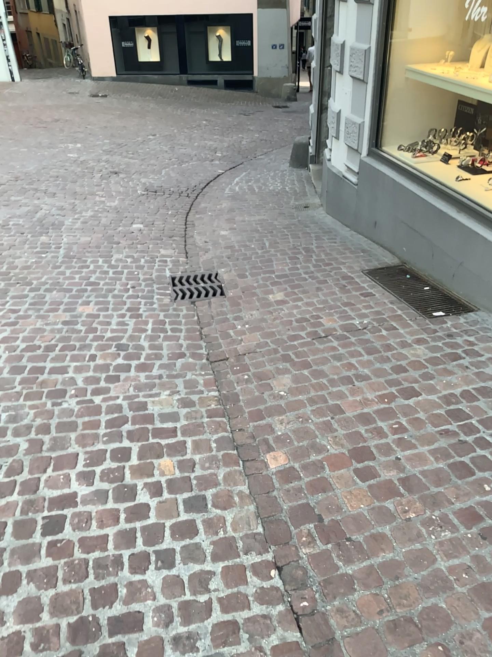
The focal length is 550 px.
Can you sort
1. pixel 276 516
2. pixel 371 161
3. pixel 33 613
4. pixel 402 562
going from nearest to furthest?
pixel 33 613
pixel 402 562
pixel 276 516
pixel 371 161

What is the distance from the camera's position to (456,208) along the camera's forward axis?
3604 mm

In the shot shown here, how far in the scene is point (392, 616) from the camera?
163 cm

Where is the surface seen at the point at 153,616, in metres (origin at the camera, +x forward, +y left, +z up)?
(1.65, 0.27, -0.88)

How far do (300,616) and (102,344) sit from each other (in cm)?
197

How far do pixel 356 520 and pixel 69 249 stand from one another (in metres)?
3.49

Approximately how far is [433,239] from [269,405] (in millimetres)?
1871

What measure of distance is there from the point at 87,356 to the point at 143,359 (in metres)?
0.31

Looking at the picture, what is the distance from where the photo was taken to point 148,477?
218 centimetres

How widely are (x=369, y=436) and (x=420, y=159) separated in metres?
2.97

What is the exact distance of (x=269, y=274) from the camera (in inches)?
164

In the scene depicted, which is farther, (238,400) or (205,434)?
(238,400)

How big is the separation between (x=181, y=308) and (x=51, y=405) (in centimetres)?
128

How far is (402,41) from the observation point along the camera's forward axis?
4191mm

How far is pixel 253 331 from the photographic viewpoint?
335 cm

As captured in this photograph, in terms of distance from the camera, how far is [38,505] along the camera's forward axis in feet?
6.64

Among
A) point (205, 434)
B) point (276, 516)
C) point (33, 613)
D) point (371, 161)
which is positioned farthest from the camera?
point (371, 161)

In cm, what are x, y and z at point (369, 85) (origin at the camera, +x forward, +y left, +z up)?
(432, -98, 186)

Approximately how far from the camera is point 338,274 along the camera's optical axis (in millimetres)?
4094

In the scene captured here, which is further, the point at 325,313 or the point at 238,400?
the point at 325,313

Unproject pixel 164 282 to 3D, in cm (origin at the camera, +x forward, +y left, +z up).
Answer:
(407, 60, 29)

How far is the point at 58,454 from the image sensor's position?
7.51 feet

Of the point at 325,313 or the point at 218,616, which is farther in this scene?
the point at 325,313
